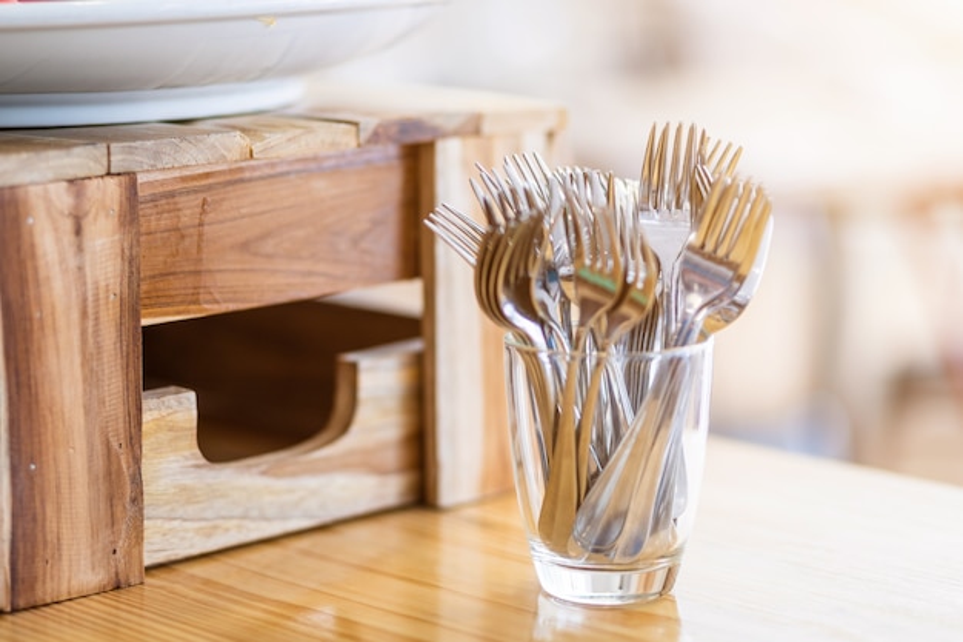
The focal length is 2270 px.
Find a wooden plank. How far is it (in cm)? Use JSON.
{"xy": [463, 334], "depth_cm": 112.4}
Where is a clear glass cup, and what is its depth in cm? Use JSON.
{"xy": [606, 465], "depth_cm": 93.0}
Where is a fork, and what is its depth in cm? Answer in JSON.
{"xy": [594, 308], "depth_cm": 90.3}
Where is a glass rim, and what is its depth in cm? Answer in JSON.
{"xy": [622, 354], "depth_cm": 92.5}
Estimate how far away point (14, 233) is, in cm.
93.7
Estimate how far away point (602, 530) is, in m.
0.93
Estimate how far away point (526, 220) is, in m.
0.90
